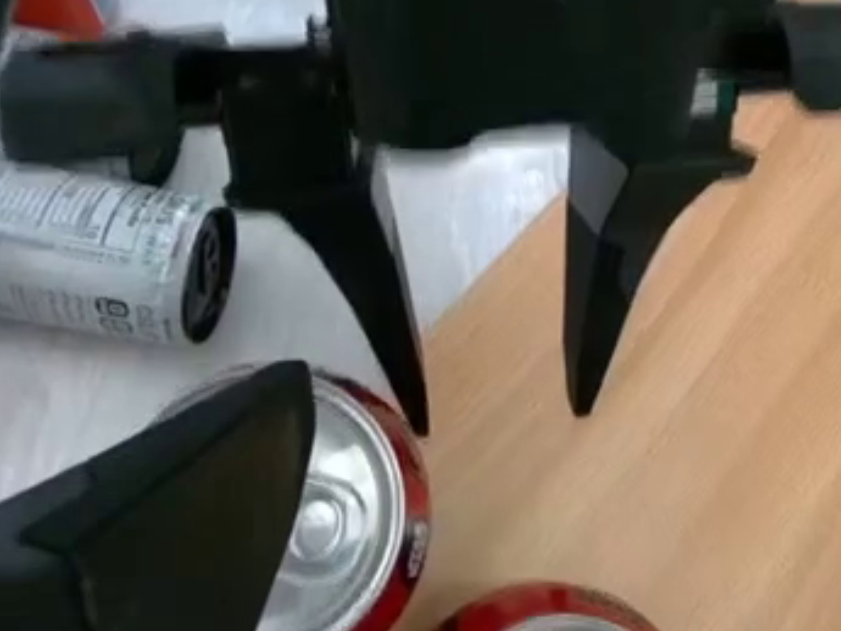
> up/down in my cam frame to face the Coca-Cola can located at (357, 554)
Down.
> Should the hand be moved left or right to match up with the Coca-Cola can located at (357, 554)?
Left.
> Robot, how far forward along the approach axis is the Coca-Cola can located at (357, 554) from your fingertips? Roughly is fine.
2 cm.
